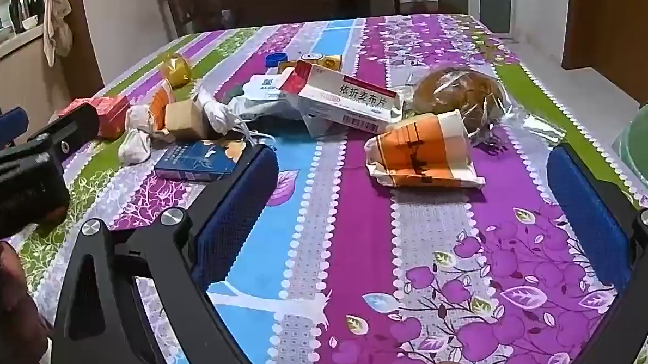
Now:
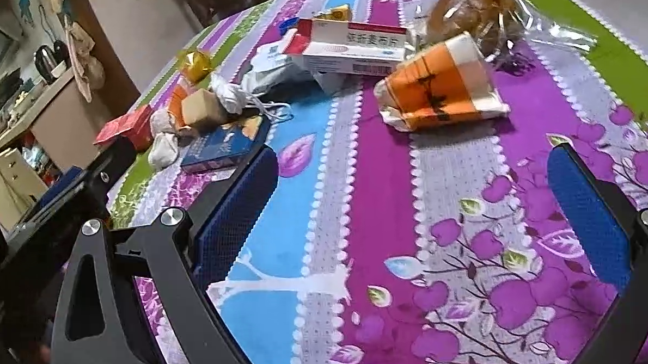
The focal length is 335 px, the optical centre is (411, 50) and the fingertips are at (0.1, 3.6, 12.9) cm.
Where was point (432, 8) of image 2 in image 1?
[422, 79]
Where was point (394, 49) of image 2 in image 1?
[382, 110]
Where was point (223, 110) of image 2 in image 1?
[208, 127]
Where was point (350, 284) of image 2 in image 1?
[329, 312]
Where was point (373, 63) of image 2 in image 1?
[362, 118]
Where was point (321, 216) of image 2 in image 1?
[302, 247]
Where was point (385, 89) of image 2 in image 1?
[375, 145]
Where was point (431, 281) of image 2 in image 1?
[406, 317]
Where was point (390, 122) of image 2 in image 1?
[375, 175]
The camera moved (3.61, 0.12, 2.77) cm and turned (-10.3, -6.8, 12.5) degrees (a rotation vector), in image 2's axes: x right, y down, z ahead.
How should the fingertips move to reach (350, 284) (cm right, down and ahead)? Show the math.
Match in image 1: (329, 312)
Lens distortion: too large to triangulate
Estimated depth: about 15.2 cm
Right of the camera: about -3.4 cm
Down from the camera: about 13.2 cm
Offset = (right, down, depth) - fingertips = (-3.4, 13.2, 15.2) - (0.1, 3.6, 12.9) = (-3.5, 9.6, 2.3) cm
Is that point where the fingertips would close? no
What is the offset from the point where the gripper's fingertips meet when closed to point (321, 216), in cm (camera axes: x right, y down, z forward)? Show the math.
Match in image 1: (302, 247)
Lens distortion: large, but it mostly cancels out here
Without the rotation = (302, 247) rotated by (10.3, 6.8, -12.5) degrees = (385, 182)
Disparity in x = 385 - 321 = 64 px
Pixels from centre = 385 - 411 = -26 px
Depth = (focal length * move right - pixels from centre * move ahead) / disparity = (335 * 3.61 - (-26) * 2.77) / 64 = (1209.35 - (-72.02)) / 64 = 1281.37 / 64 = 20.0 cm
Right of the camera: about -6.1 cm
Down from the camera: about 11.2 cm
Offset = (right, down, depth) - fingertips = (-6.1, 11.2, 20.0) - (0.1, 3.6, 12.9) = (-6.2, 7.6, 7.1) cm
Is that point where the fingertips would close? no
